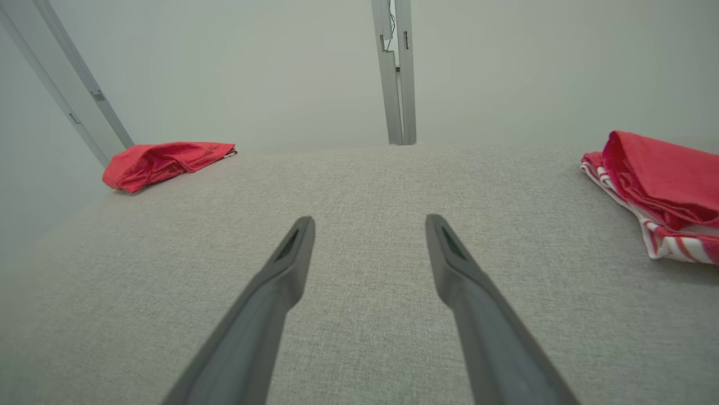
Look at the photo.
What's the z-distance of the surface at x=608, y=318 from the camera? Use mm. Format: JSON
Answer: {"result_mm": 173}
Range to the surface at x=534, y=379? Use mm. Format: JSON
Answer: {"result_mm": 54}
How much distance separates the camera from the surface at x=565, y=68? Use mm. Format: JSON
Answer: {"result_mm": 559}
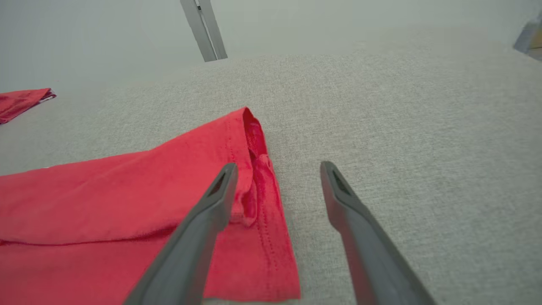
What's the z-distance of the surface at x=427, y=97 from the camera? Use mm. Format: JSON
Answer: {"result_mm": 206}
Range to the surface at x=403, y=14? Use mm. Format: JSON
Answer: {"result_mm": 572}
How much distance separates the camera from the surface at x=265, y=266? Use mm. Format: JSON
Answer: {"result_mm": 126}
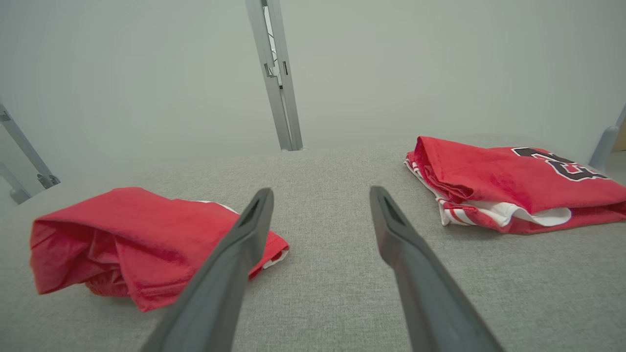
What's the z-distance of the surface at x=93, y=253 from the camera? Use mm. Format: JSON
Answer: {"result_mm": 176}
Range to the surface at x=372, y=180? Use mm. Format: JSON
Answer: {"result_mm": 343}
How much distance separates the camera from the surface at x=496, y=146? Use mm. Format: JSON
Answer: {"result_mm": 400}
